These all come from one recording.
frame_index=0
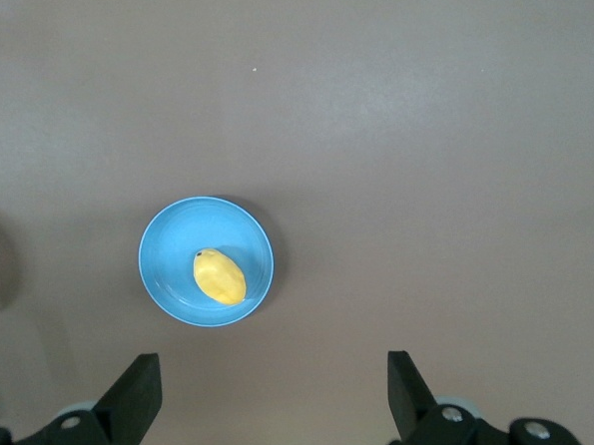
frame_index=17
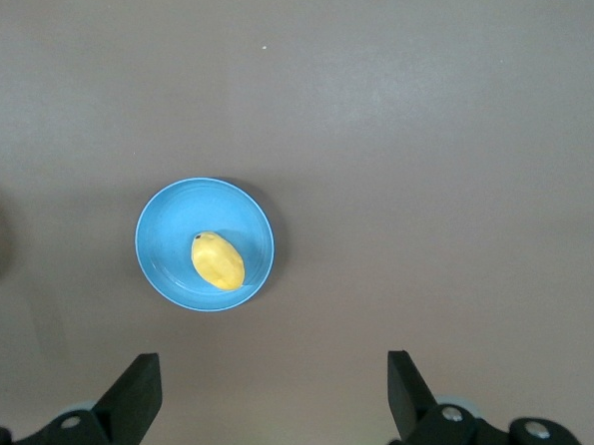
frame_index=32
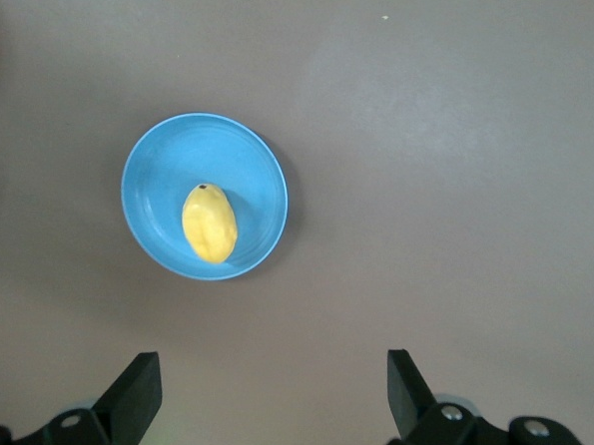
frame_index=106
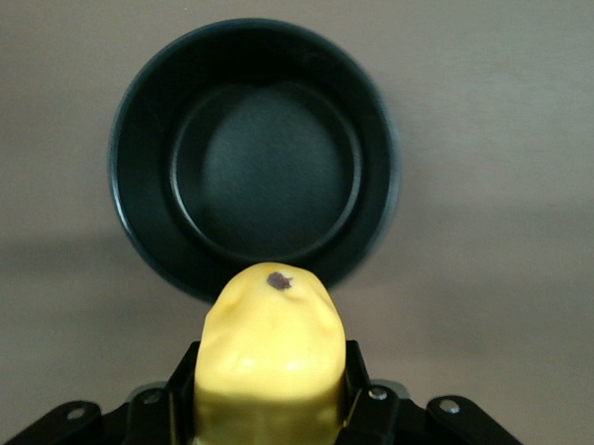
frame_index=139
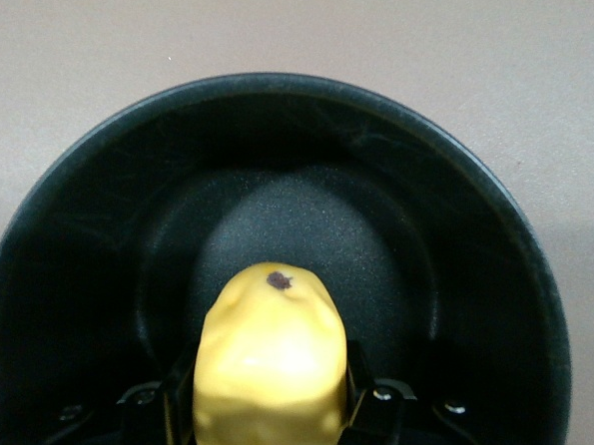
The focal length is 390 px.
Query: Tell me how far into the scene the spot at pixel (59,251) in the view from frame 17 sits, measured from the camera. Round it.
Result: ~0.58 m
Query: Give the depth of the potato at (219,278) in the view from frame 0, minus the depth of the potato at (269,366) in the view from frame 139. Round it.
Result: 0.41 m
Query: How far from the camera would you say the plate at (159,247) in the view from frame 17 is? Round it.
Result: ~0.57 m
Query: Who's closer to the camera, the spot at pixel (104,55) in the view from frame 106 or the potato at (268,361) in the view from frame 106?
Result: the potato at (268,361) in the view from frame 106
